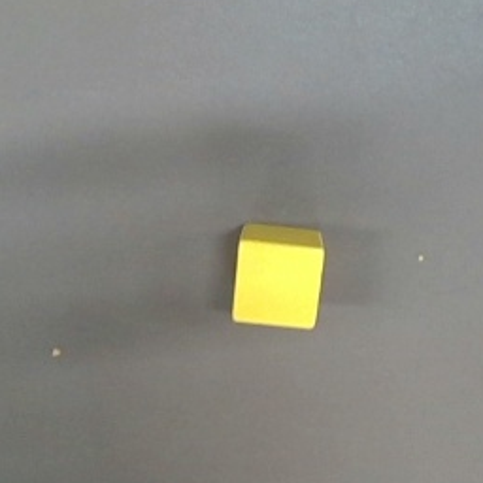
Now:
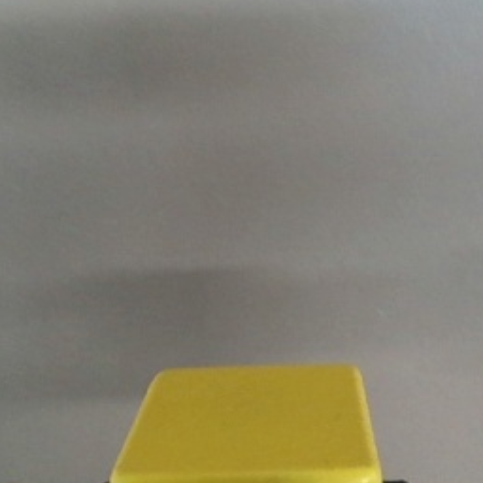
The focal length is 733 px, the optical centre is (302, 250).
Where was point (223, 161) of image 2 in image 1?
[187, 120]
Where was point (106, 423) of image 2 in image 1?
[122, 296]
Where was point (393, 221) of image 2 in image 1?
[290, 151]
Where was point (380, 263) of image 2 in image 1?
[284, 177]
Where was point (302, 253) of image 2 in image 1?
[238, 174]
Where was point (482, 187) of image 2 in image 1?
[340, 127]
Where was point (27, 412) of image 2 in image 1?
[72, 292]
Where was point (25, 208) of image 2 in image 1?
[70, 156]
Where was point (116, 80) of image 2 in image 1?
[122, 76]
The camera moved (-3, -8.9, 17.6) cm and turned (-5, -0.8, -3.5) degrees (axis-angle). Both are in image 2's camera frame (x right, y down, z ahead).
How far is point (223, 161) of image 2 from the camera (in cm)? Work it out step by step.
Same point in image 1: (187, 120)
Lens distortion: small
Without the rotation = (187, 120) rotated by (5, 0.8, 3.5) degrees = (206, 47)
Parallax in y = 47 - 161 = -114 px
Pixels from centre = 47 - 250 = -203 px
Depth = (focal length * move down - pixels from centre * move ahead) / parallax = (733 * (-8.9) - (-203) * 17.6) / (-114) = (-6523.7 - (-3572.8)) / (-114) = -2950.9 / (-114) = 25.9 cm
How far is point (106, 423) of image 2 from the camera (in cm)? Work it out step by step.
Same point in image 1: (122, 296)
Lens distortion: small
Without the rotation = (122, 296) rotated by (5, 0.8, 3.5) degrees = (132, 221)
Parallax in y = 221 - 423 = -202 px
Pixels from centre = 221 - 250 = -29 px
Depth = (focal length * move down - pixels from centre * move ahead) / parallax = (733 * (-8.9) - (-29) * 17.6) / (-202) = (-6523.7 - (-510.4)) / (-202) = -6013.3 / (-202) = 29.8 cm
